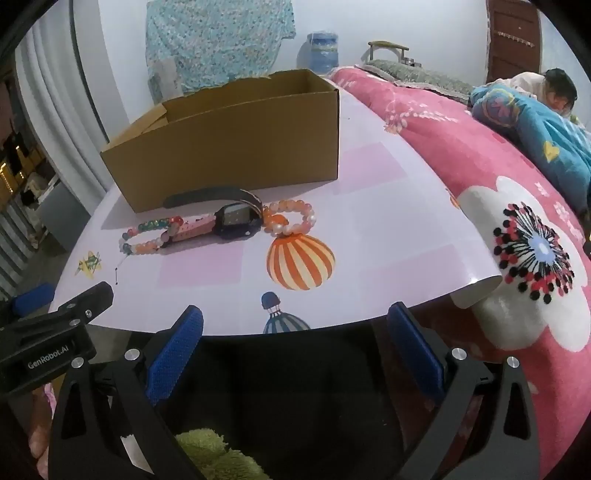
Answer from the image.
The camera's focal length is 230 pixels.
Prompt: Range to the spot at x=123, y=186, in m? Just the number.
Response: 0.235

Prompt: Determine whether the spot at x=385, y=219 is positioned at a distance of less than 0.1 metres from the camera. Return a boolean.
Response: false

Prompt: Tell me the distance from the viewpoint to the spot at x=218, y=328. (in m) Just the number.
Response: 0.160

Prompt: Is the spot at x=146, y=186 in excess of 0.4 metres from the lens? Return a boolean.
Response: false

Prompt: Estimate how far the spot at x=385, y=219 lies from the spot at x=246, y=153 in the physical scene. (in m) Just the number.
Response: 0.160

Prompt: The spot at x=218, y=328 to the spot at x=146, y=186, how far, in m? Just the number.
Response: 0.210

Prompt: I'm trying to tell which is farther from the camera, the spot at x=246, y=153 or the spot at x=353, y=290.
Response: spot at x=246, y=153

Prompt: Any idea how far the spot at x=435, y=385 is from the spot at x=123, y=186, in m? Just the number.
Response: 0.353

